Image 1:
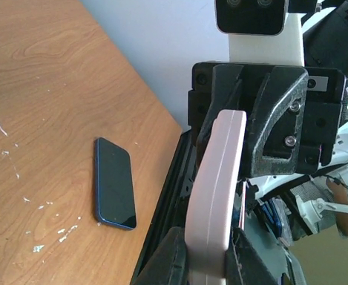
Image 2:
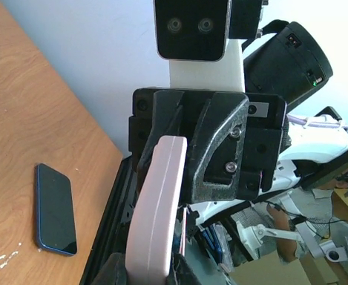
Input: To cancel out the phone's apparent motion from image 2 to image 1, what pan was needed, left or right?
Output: Right.
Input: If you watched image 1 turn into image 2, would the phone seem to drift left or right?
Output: Left.
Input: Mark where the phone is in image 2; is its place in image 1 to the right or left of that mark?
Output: Right.
